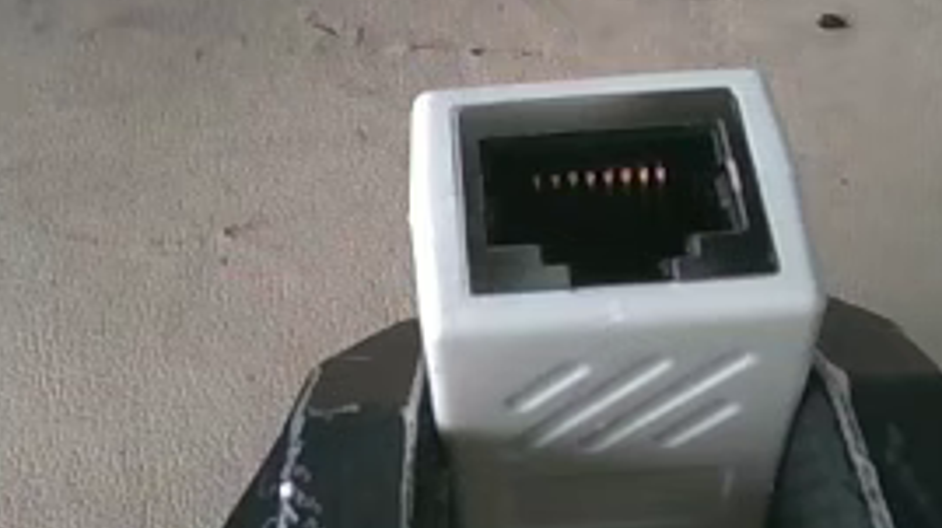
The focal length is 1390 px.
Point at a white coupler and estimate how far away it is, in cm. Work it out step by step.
Position in the image: (607, 368)
Opposite edges: (424, 366), (819, 338)
Apparent size = √((819 - 424)² + (366 - 338)²) = 396 px
Physical size ≈ 2.0 cm
Distance from the camera = focal length · physical size / apparent size = 1390 · 2.0 / 396 = 7.0 cm
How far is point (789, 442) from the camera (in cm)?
7.8
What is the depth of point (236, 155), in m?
0.115
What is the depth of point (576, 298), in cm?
6.9
